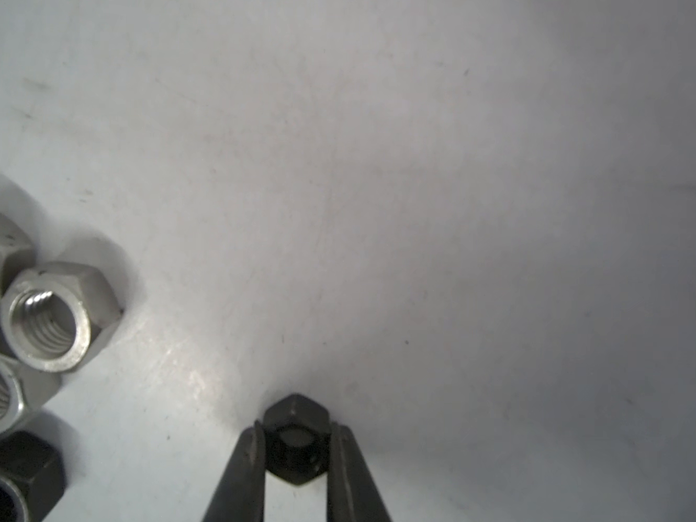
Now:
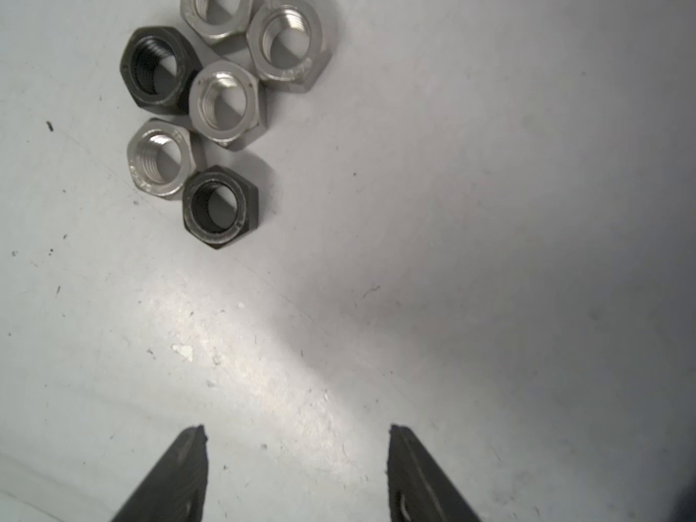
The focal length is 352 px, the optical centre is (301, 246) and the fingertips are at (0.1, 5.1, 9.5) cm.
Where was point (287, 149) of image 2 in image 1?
[88, 408]
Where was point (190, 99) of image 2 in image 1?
out of view
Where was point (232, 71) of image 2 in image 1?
out of view
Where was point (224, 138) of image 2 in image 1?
out of view
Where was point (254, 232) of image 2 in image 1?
[62, 498]
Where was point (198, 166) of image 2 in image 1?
out of view
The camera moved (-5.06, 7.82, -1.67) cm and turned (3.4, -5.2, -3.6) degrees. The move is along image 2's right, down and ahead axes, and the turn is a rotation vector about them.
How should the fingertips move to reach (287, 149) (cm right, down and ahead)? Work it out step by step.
Same point in image 1: (88, 408)
Lens distortion: small
With the camera's turn undone = (88, 408) rotated by (-3.4, 5.2, 3.6) degrees = (114, 412)
Disparity in y = 412 - 149 = 263 px
Pixels from centre = 412 - 246 = 166 px
Depth = (focal length * move down - pixels from centre * move ahead) / disparity = (352 * 7.82 - 166 * (-1.67)) / 263 = (2752.64 - (-277.22)) / 263 = 3029.86 / 263 = 11.5 cm
Right of the camera ≈ -0.5 cm
Down from the camera ≈ -2.9 cm
Offset = (right, down, depth) - fingertips = (-0.5, -2.9, 11.5) - (0.1, 5.1, 9.5) = (-0.6, -8.0, 2.0) cm
Would closing now pinch that exact spot? no
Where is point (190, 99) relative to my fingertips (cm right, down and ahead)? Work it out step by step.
Same point in image 1: out of view, so can't triangulate
Estimated depth ≈ 11.4 cm
Right of the camera ≈ -3.6 cm
Down from the camera ≈ -4.4 cm
Offset = (right, down, depth) - fingertips = (-3.6, -4.4, 11.4) - (0.1, 5.1, 9.5) = (-3.7, -9.5, 1.9) cm
Would closing now pinch that exact spot? no
